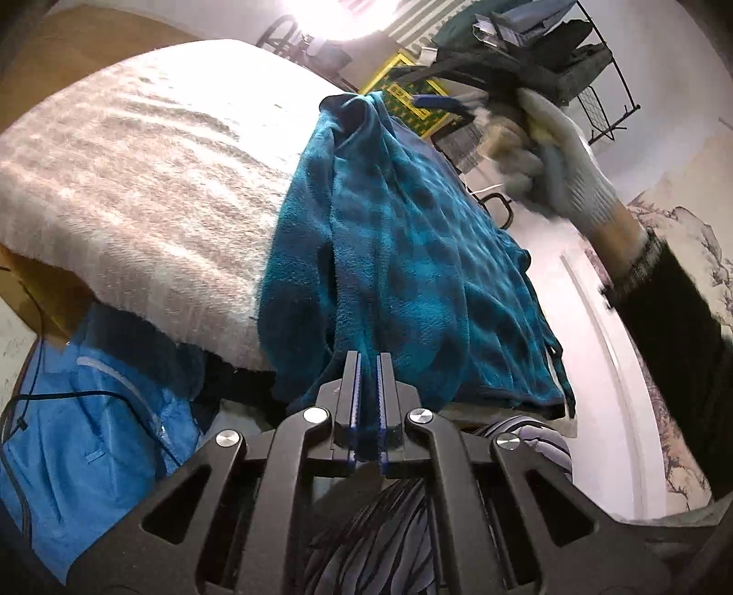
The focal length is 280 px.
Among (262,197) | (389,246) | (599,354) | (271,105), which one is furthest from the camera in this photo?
(599,354)

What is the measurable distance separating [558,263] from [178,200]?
173.5 centimetres

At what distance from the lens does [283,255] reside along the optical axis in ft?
0.55

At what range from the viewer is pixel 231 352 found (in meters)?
0.14

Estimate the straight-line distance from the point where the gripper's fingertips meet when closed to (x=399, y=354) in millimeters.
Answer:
61

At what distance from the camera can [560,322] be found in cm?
122.5

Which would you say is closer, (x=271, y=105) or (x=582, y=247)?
(x=271, y=105)

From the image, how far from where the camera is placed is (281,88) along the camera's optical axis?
1.138 feet

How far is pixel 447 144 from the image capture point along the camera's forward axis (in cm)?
101.4

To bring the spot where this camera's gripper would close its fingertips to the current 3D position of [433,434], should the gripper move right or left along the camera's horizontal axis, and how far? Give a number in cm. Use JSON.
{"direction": "right", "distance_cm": 1.9}

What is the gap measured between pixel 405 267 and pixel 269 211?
0.398 ft

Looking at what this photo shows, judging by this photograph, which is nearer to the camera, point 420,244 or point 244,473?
point 244,473

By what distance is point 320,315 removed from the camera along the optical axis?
0.534 feet

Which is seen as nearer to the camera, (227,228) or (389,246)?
(227,228)

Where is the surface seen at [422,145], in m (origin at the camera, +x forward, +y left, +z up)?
(0.599, -0.130, 0.342)

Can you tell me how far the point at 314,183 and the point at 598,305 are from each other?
1.47 m

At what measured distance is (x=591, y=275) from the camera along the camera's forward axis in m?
1.15

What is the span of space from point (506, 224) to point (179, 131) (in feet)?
5.00

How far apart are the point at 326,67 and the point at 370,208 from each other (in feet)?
3.50

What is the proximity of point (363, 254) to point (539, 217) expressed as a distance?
6.161 feet

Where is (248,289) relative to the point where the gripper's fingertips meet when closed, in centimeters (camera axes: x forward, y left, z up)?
(2.2, 6.8, 3.5)

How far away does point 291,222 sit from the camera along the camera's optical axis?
0.599 feet

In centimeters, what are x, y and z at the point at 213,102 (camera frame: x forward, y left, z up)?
(22.4, 16.8, 20.5)

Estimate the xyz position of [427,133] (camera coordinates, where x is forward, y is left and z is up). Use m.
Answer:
(1.074, -0.259, 0.681)

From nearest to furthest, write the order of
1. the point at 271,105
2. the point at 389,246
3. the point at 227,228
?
the point at 227,228, the point at 389,246, the point at 271,105

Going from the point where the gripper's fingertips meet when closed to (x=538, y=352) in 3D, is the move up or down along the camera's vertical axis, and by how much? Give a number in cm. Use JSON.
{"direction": "down", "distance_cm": 7.0}

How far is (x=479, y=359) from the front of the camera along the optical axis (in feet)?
0.84
